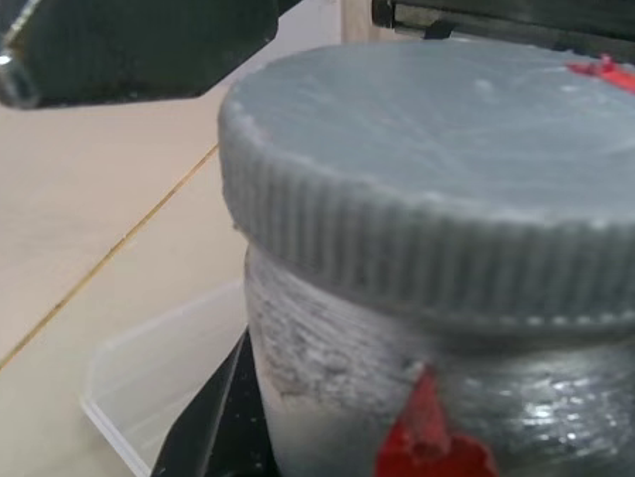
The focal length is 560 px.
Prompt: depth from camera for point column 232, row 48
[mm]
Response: Maybe 77 millimeters.

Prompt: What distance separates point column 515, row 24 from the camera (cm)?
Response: 10.2 centimeters or so.

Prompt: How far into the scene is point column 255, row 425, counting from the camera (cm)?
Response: Depth: 6.4 centimeters.

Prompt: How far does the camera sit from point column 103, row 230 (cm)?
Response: I'd say 38.9 centimeters.

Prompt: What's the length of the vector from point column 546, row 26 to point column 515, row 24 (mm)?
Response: About 6 millimeters.

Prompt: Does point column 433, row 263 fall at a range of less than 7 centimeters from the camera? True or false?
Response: True

